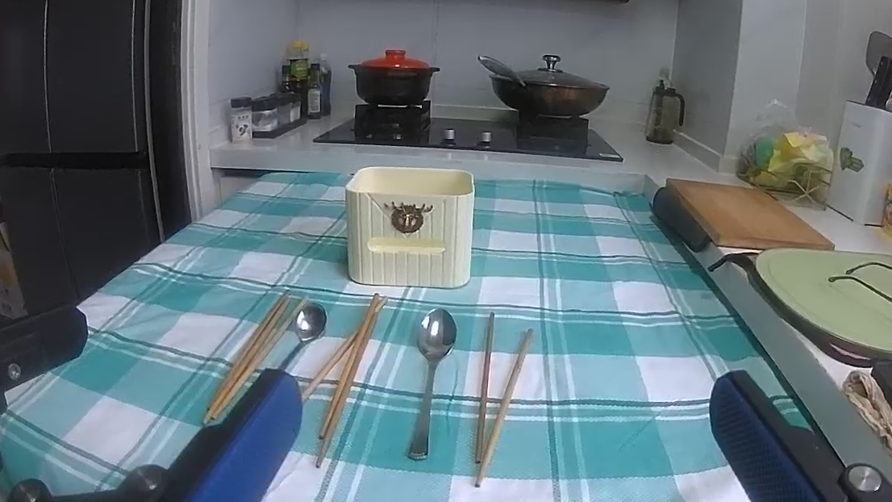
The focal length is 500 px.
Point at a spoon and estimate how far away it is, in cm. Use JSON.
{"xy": [438, 331], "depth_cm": 50.3}
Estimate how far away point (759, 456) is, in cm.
8.6
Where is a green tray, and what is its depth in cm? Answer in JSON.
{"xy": [868, 320], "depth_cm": 43.5}
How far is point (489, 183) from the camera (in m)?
1.044
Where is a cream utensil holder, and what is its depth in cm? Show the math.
Pixel: (406, 218)
Edges: (348, 225), (472, 229)
Size in pixels = sqrt((472 - 348)**2 + (229 - 225)**2) = 124 px
Actual size ~ 15.5 cm
Depth = focal length * actual size / size in pixels = 500 * 15.5 / 124 = 62.5 cm
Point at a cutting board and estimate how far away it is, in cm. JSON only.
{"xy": [743, 218], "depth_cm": 73.8}
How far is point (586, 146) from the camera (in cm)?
125.7
